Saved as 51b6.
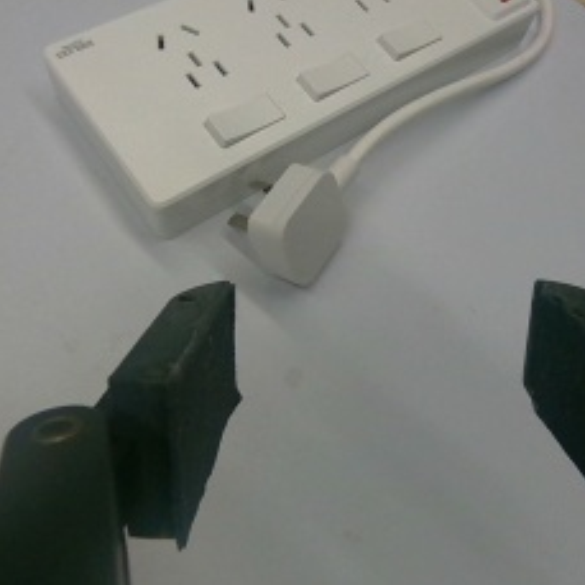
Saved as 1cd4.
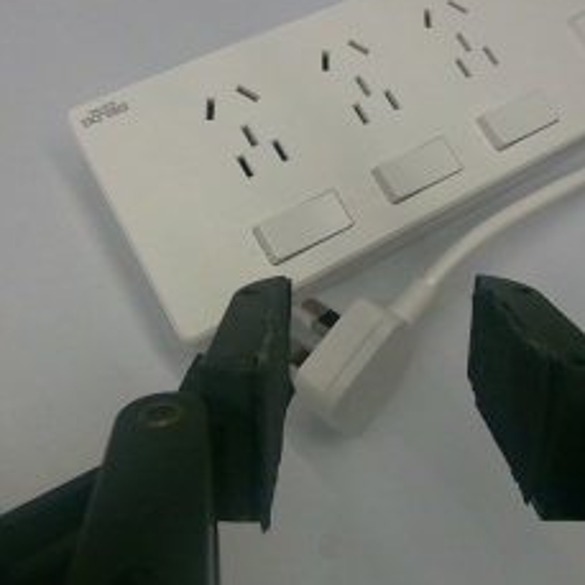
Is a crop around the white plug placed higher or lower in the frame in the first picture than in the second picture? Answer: higher
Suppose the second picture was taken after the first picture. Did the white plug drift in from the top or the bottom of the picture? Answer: the top
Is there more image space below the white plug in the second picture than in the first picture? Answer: no
